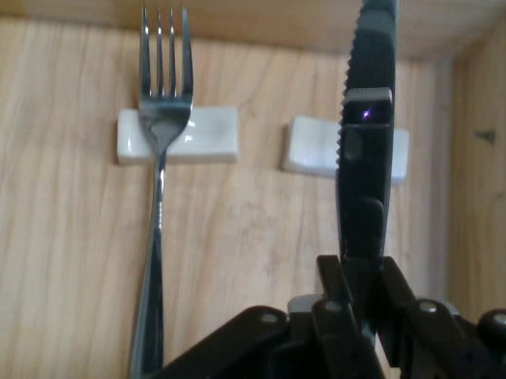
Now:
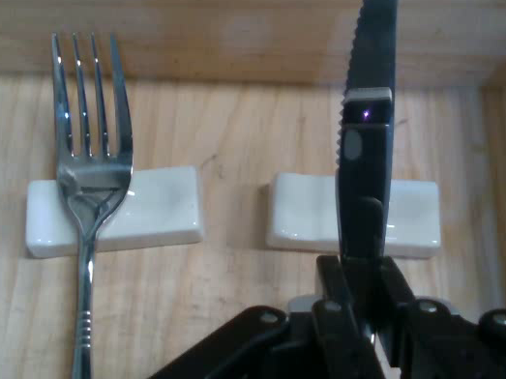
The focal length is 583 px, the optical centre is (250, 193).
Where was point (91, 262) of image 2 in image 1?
[162, 172]
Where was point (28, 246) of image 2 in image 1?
[118, 155]
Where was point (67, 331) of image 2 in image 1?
[143, 217]
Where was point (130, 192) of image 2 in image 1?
[189, 123]
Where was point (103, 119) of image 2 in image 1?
[173, 70]
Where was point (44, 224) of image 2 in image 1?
[129, 141]
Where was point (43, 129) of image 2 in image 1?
[124, 71]
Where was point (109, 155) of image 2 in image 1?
[176, 95]
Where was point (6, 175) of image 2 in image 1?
[98, 104]
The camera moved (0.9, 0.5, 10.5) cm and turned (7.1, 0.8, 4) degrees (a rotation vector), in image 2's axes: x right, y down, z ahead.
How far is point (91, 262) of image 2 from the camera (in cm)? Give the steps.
Match in image 1: (162, 172)
Lens distortion: small
Without the rotation = (162, 172) rotated by (-7.1, -0.8, -4) degrees = (155, 251)
Shift in x = 155 - 91 = 64 px
Pixels from centre = 155 - 250 = -95 px
Depth = (focal length × move right - pixels from centre × move ahead) / shift = (583 × 0.9 - (-95) × 10.5) / 64 = (524.7 - (-997.5)) / 64 = 1522.2 / 64 = 23.8 cm
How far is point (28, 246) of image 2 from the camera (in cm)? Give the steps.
Match in image 1: (118, 155)
Lens distortion: small
Without the rotation = (118, 155) rotated by (-7.1, -0.8, -4) degrees = (110, 237)
Shift in x = 110 - 28 = 82 px
Pixels from centre = 110 - 250 = -140 px
Depth = (focal length × move right - pixels from centre × move ahead) / shift = (583 × 0.9 - (-140) × 10.5) / 82 = (524.7 - (-1470)) / 82 = 1994.7 / 82 = 24.3 cm
